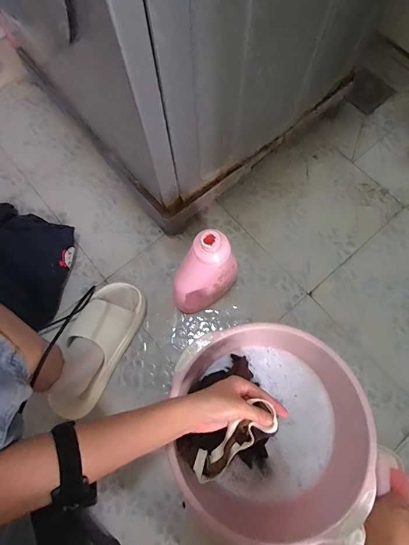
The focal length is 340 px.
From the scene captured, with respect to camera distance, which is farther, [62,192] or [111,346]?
[62,192]

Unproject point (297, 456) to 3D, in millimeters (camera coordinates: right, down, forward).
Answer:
(162, 320, 583)

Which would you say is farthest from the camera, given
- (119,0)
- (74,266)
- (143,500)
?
(74,266)

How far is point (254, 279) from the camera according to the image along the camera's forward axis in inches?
27.53

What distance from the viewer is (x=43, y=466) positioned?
0.326 metres

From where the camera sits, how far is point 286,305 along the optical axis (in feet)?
2.258

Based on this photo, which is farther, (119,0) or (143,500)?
(143,500)

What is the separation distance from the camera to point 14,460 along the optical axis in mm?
311

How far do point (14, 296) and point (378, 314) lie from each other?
0.729 meters

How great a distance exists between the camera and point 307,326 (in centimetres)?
67.6

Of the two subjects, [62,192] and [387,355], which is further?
[62,192]

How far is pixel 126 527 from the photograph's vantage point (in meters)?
0.590

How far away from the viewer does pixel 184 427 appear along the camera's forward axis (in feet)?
1.380

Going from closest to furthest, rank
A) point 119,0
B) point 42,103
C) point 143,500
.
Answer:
point 119,0 → point 143,500 → point 42,103

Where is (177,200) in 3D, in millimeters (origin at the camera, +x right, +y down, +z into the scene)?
(-52, -140, 645)

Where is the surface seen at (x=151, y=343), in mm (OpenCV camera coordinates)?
(-107, 145, 681)

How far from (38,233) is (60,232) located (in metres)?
0.047

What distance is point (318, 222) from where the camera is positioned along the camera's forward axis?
2.413 ft

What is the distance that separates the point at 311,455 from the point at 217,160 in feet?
1.801

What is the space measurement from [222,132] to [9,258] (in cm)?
50.2

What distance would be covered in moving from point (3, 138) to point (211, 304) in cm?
66.6

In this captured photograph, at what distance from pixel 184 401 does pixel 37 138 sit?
755 millimetres

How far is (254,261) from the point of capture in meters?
0.719
